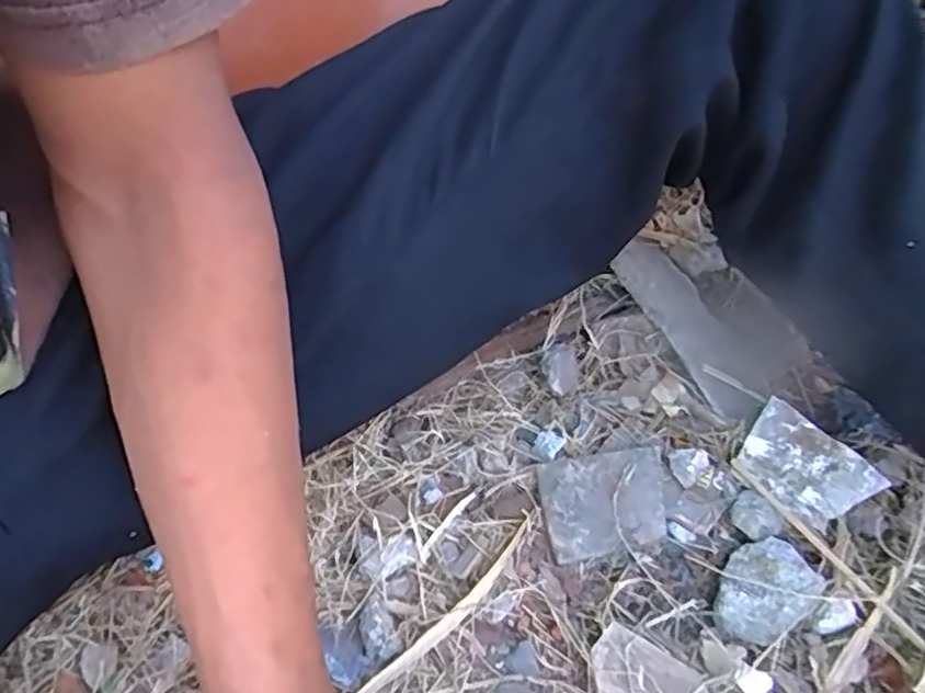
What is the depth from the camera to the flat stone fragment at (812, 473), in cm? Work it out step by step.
Edges: (769, 398), (880, 492)
Real span across the line of sight: about 8.4 cm
Span in the image = sqrt((880 - 769)^2 + (492 - 398)^2) = 145 px
Focal length: about 660 px
Depth = focal length * real span / span in the image = 660 * 8.4 / 145 = 38.2 cm
